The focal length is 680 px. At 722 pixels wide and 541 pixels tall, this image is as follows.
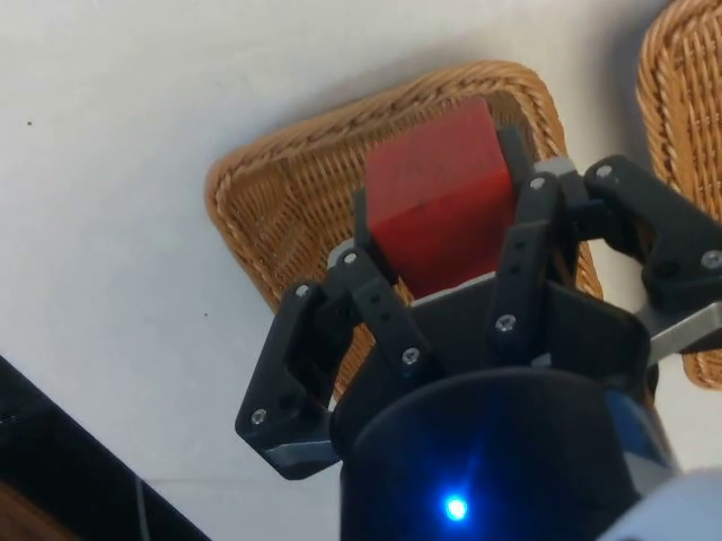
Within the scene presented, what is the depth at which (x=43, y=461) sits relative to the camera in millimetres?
729

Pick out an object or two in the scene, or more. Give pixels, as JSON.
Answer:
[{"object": "cube", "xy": [434, 192]}]

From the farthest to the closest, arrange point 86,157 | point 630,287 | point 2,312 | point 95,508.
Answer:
point 95,508, point 2,312, point 630,287, point 86,157

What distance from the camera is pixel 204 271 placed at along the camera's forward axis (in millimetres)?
505

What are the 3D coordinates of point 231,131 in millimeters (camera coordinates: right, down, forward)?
(-82, -94, 427)

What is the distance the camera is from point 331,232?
0.46 metres

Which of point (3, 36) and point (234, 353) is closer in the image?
point (3, 36)

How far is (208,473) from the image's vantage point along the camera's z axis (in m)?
0.68

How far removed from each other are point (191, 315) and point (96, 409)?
0.16 metres

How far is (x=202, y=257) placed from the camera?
0.50m

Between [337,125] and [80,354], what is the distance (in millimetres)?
338

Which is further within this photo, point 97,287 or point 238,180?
point 97,287

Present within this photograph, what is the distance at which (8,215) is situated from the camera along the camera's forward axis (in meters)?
0.47

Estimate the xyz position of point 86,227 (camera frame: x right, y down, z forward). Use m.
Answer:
(-0.192, -0.039, 0.480)

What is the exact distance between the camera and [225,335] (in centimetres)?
55.0

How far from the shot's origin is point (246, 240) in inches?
15.98

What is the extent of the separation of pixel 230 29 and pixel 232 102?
4.4cm

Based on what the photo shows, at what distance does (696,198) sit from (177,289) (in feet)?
1.19
